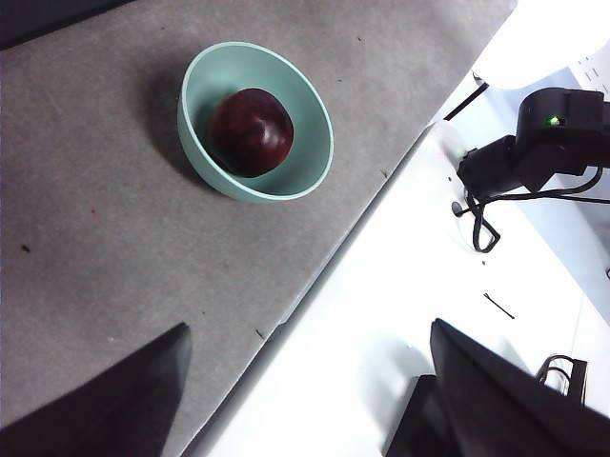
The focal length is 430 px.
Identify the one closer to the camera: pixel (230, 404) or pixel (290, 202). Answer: Pixel (230, 404).
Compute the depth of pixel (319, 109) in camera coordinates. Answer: 34.3 centimetres.
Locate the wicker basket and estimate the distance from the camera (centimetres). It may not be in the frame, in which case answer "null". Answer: null
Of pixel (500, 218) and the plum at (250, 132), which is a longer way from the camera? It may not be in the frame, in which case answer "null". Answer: Pixel (500, 218).
